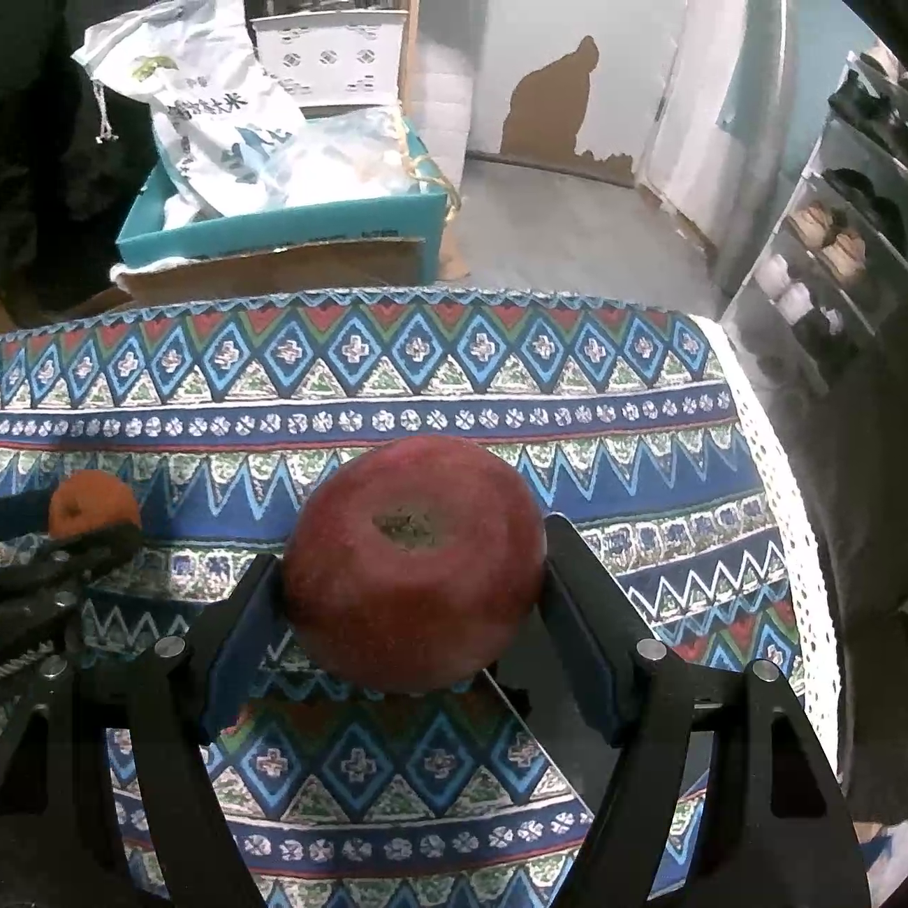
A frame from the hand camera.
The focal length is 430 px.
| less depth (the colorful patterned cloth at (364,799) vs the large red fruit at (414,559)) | large red fruit |
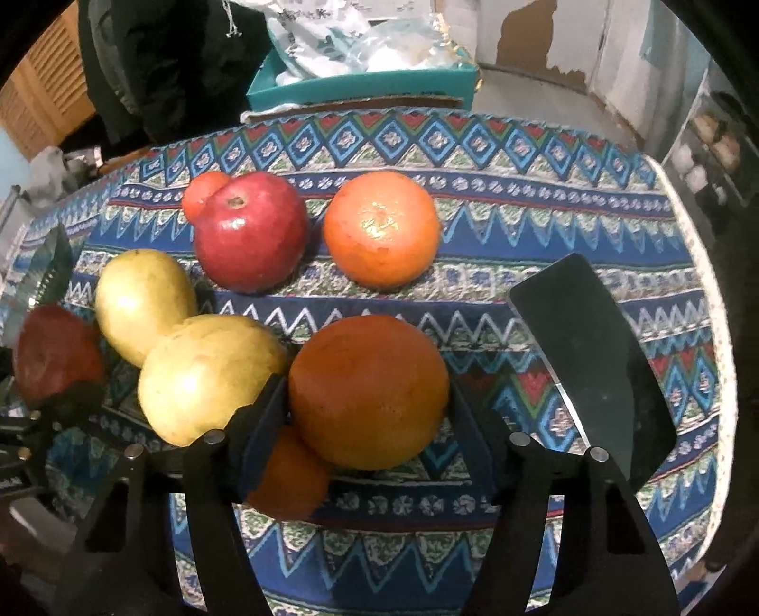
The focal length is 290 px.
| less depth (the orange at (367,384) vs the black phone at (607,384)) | orange |
